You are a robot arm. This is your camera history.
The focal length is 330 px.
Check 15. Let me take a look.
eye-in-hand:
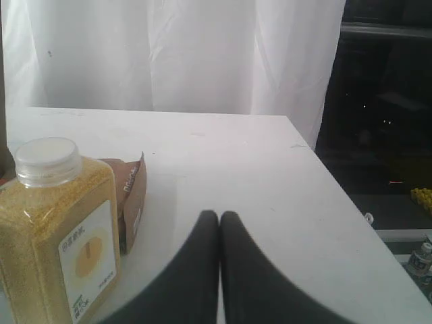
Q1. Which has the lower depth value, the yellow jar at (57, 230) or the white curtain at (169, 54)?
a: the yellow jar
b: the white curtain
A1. a: the yellow jar

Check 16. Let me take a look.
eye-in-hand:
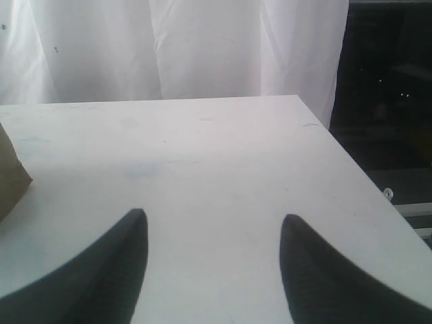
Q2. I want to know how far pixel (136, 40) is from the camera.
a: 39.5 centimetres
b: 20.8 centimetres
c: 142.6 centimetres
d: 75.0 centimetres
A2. d: 75.0 centimetres

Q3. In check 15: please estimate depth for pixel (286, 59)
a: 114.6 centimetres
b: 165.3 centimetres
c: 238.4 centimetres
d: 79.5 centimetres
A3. d: 79.5 centimetres

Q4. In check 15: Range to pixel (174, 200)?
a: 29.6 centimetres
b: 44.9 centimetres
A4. b: 44.9 centimetres

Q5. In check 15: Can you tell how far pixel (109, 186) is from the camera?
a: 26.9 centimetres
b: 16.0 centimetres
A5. a: 26.9 centimetres

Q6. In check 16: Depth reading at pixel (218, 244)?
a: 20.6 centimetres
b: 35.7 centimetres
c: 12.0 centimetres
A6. b: 35.7 centimetres

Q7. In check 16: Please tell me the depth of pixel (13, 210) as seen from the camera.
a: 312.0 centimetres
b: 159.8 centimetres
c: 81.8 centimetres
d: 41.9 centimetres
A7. d: 41.9 centimetres

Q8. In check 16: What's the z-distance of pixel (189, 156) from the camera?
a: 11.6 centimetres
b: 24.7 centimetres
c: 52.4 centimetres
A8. c: 52.4 centimetres

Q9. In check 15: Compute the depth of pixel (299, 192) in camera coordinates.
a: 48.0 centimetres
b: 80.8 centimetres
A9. a: 48.0 centimetres

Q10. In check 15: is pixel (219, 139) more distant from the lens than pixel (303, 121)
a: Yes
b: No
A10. b: No

